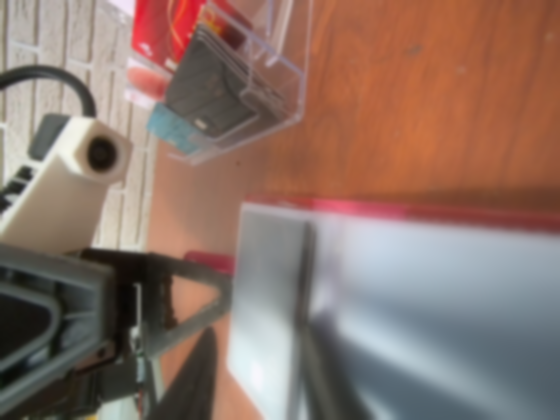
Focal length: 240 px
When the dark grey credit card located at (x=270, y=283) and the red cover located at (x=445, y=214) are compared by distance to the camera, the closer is the red cover.
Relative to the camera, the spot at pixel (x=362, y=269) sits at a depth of 80 mm.
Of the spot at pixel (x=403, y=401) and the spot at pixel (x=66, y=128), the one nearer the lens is the spot at pixel (x=403, y=401).
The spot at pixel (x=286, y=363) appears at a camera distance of 104 mm.
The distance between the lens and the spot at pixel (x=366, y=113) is 91 mm.
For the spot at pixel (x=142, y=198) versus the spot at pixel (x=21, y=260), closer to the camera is the spot at pixel (x=21, y=260).
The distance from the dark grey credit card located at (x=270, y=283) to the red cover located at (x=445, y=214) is 75 mm.
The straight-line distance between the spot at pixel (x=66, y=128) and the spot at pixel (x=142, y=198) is 573 mm.
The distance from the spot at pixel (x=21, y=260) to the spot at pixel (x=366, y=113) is 119 mm.
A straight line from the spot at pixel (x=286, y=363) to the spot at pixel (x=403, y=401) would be 49 mm long.
